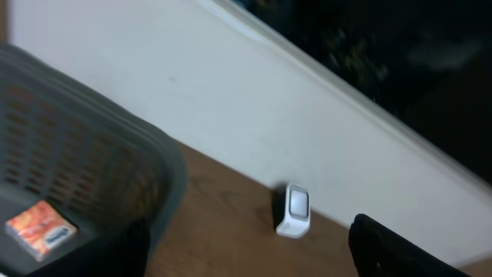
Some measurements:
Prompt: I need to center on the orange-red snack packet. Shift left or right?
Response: Left

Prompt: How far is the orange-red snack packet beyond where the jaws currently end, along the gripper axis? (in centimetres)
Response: Approximately 20 cm

